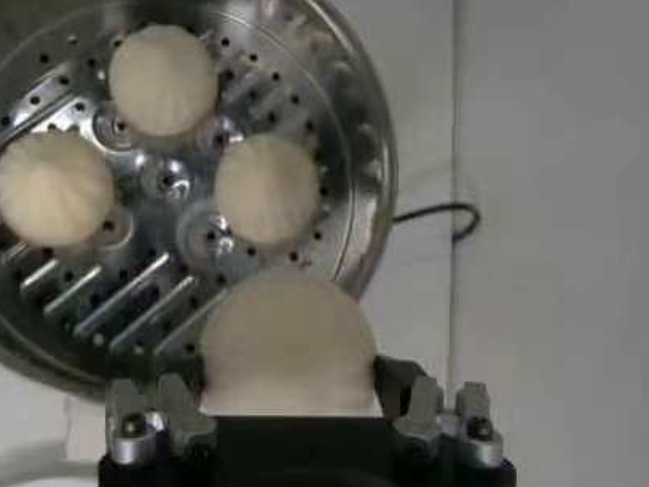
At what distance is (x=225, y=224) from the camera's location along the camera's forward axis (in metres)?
0.377

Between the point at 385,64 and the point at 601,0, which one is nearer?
the point at 601,0

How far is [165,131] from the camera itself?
0.361 m

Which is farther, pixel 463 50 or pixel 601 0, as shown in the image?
pixel 463 50

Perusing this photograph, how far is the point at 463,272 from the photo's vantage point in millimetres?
581

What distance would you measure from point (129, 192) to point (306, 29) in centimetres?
17.1

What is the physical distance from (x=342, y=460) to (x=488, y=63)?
1.766 feet

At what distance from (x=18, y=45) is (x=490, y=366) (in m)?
0.488

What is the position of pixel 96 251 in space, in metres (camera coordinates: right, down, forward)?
(-0.162, 0.006, 0.354)

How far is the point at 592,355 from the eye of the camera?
1.318 ft

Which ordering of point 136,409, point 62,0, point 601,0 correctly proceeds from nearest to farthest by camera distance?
point 136,409
point 62,0
point 601,0

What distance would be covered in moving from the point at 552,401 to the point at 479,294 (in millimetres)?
145

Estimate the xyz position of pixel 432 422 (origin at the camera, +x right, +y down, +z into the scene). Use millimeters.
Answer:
(31, 52, 158)

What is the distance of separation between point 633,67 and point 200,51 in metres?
0.310

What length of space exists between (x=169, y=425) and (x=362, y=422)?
58 mm

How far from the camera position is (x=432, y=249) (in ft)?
1.898

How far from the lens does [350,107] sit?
1.216 feet

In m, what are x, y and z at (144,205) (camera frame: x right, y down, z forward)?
(-0.132, -0.028, 0.368)

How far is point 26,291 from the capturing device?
1.101ft

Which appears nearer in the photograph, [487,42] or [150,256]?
[150,256]

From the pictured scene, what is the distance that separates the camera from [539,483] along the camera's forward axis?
432 mm

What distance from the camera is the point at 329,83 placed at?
15.17 inches

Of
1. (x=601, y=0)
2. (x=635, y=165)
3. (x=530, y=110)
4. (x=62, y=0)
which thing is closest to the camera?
(x=62, y=0)
